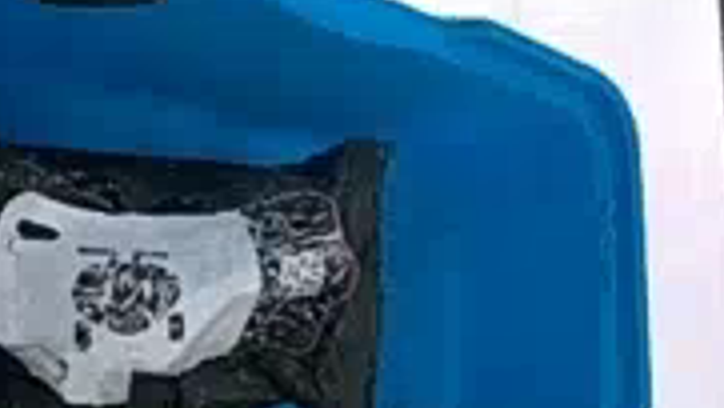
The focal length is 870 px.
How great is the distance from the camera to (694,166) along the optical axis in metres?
0.44

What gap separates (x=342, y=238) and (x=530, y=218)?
89 millimetres

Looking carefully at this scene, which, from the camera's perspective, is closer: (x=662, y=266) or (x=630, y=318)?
(x=630, y=318)

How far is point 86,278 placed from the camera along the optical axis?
0.23m

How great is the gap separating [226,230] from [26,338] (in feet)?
0.18

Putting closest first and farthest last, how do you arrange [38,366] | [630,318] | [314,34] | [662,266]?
[38,366], [314,34], [630,318], [662,266]

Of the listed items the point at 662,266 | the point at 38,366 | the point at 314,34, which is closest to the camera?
the point at 38,366

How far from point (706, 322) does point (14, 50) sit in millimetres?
336

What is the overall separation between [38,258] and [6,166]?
25 millimetres

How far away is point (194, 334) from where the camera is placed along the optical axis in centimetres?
22.8

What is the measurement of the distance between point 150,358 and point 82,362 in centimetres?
1.5

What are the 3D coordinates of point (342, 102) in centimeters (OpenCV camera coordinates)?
(-0.5, -3.3, 29.0)

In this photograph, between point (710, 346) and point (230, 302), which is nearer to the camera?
point (230, 302)

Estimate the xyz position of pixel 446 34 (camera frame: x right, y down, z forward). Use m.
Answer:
(0.026, -0.052, 0.267)

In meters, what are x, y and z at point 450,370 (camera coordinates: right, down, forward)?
(0.033, 0.062, 0.319)

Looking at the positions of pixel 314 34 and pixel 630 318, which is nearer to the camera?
pixel 314 34

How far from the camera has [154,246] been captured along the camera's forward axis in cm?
23.6

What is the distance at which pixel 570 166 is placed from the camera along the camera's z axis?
0.986 feet

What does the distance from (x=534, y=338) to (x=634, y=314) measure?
3.7cm

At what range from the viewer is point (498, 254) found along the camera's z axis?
1.041ft

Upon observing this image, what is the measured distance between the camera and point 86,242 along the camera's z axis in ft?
0.75

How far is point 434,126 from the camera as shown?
1.004 ft

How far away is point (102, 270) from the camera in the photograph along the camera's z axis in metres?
0.23
